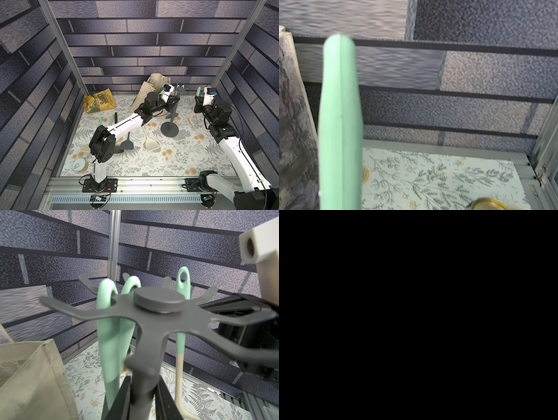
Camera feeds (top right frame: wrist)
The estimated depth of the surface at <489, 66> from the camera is 56.8 cm.
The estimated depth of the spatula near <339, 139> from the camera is 7.5 cm.
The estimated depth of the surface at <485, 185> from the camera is 59.1 cm.
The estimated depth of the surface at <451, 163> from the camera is 61.1 cm.
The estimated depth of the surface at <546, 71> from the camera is 58.2 cm.
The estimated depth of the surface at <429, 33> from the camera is 51.8 cm.
